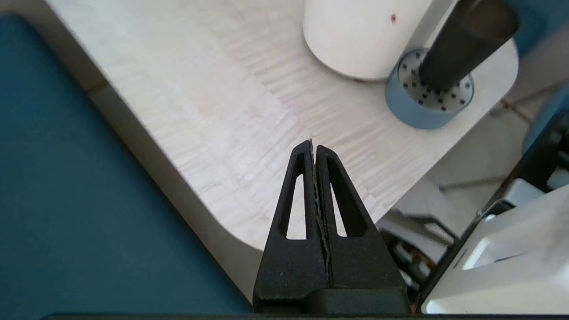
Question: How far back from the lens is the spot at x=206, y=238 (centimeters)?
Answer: roughly 102.4 centimeters

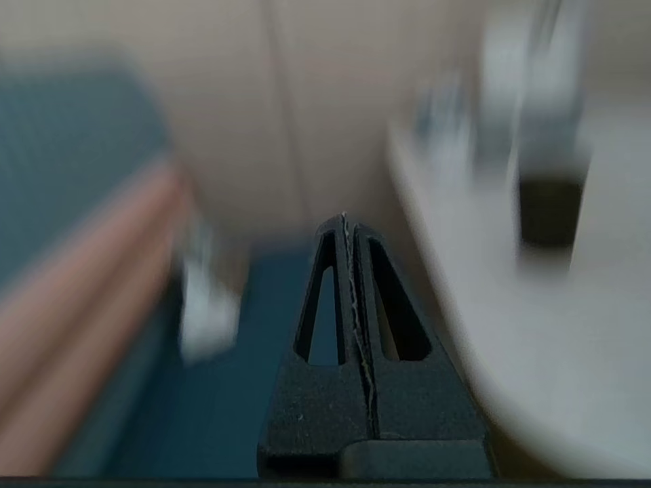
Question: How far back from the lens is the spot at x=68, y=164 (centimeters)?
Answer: roughly 87.1 centimeters

